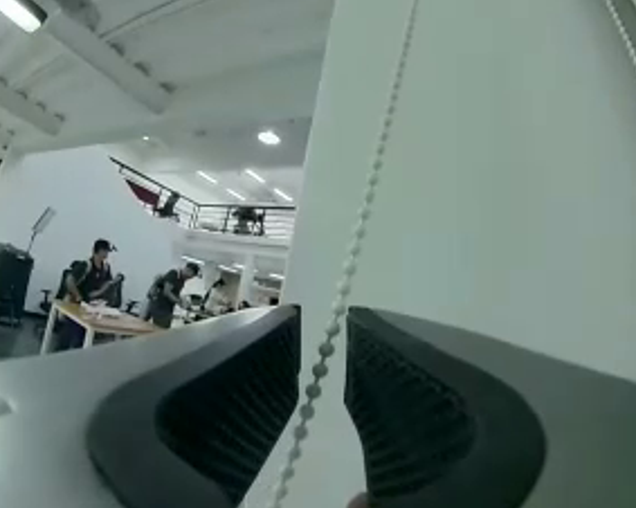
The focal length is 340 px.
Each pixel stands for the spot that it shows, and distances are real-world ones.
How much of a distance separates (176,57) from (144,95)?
39.3 centimetres

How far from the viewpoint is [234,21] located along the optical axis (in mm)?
1283

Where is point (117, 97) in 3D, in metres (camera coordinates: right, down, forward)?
(-1.456, -1.029, 2.046)

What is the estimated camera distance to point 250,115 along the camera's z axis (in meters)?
1.692

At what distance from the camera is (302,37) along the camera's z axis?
1.332 meters

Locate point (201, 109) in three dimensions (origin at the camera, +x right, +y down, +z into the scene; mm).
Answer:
(-713, -832, 1835)

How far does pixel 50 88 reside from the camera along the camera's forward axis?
6.798ft

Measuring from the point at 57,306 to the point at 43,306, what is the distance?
1094 mm

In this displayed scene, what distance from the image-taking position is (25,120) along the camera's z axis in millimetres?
2340

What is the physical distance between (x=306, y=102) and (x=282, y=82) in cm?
19.7

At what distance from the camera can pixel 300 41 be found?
136.2 centimetres

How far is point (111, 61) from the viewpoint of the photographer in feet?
5.152

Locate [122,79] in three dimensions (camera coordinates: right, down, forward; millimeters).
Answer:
(-1192, -964, 1677)

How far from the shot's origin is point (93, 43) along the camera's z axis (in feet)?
4.729

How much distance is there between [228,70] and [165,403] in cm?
195.9

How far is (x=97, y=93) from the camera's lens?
6.622 ft
